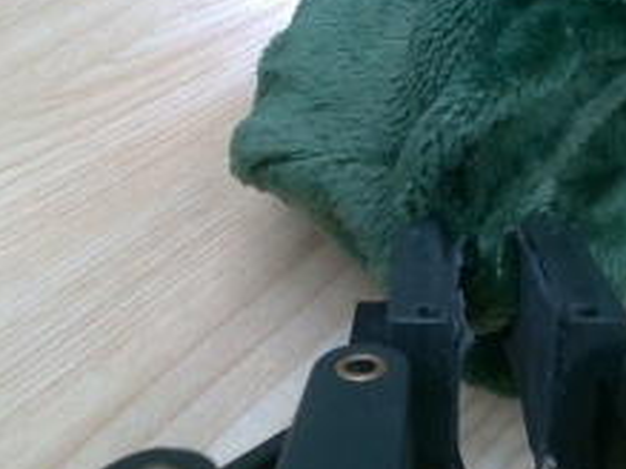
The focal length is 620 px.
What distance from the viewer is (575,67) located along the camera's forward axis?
96mm

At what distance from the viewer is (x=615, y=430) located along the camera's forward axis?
0.069m

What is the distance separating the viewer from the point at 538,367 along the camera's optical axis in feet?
0.261

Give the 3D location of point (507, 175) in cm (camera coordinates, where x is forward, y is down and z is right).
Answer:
(9.8, -1.0, 3.2)

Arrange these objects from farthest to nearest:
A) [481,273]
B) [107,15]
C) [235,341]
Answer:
1. [107,15]
2. [235,341]
3. [481,273]

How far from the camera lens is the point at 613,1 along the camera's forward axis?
99mm

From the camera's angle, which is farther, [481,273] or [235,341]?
[235,341]

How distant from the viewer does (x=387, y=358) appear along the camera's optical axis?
7.1 cm

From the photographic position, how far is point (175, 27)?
21.8 cm

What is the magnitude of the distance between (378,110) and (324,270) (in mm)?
60

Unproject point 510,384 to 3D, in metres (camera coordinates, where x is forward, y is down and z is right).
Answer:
(0.124, 0.031, 0.041)

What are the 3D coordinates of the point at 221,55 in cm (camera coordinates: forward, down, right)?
(20.7, -5.8, -2.8)

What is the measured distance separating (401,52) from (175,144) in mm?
94

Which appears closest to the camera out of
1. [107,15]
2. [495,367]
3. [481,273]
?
[481,273]

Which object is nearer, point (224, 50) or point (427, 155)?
point (427, 155)

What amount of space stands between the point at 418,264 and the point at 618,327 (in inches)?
1.13

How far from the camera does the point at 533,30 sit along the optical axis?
9.5 centimetres

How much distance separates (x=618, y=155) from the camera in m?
0.117

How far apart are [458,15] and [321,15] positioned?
41 millimetres

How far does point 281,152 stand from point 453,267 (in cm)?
4.0

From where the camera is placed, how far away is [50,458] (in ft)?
0.490
